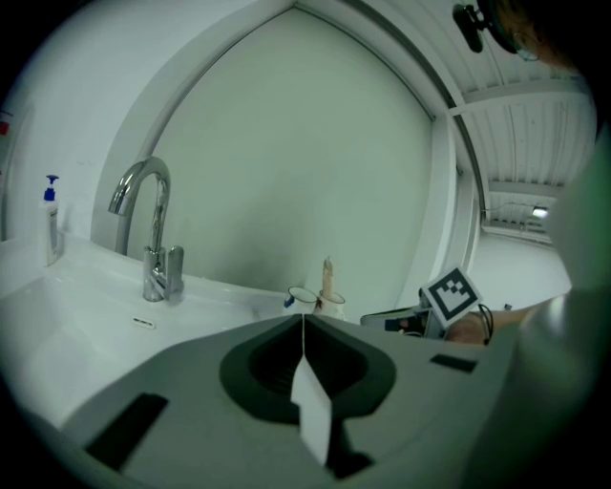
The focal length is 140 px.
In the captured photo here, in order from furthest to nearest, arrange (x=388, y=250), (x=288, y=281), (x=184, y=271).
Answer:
(x=388, y=250), (x=288, y=281), (x=184, y=271)

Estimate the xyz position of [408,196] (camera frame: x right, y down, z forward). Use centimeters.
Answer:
(67.1, -31.8, 79.8)

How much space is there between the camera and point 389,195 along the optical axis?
0.717 metres

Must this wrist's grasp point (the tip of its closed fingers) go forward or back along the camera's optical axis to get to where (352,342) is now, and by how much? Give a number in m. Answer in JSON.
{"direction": "back", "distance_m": 0.045}

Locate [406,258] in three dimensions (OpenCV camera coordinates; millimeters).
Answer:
(714, 95, 896)

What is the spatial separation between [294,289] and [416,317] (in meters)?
0.275

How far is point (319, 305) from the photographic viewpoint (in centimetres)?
37.4

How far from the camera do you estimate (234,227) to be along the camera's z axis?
0.441 meters

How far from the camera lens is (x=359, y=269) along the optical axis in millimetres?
706

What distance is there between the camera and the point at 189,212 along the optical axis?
1.225ft

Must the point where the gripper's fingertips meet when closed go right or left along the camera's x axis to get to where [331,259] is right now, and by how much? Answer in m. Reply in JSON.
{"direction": "right", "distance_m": 0.108}

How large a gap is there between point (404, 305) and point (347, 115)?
127.3cm

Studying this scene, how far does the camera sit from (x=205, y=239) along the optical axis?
408 millimetres

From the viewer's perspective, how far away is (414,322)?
16.9 centimetres

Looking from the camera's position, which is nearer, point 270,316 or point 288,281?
point 270,316

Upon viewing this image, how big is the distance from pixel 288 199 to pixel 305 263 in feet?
0.831

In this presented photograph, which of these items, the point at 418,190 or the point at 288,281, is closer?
the point at 288,281

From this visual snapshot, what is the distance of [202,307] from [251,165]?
1.427 ft

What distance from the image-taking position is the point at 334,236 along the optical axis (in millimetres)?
606

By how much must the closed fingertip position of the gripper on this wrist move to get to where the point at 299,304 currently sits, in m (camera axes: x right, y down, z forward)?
(-0.021, 0.081, 0.202)

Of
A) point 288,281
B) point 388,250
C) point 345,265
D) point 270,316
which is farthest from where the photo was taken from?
point 388,250

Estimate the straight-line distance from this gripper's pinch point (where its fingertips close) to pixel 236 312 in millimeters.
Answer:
276

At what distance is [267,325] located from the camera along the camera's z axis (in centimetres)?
8.7

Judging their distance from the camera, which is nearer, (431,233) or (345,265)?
(345,265)

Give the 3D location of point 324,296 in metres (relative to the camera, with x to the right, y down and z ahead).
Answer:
(0.053, 0.145, 0.390)

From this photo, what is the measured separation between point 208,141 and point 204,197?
186mm

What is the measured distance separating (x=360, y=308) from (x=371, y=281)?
0.178 m
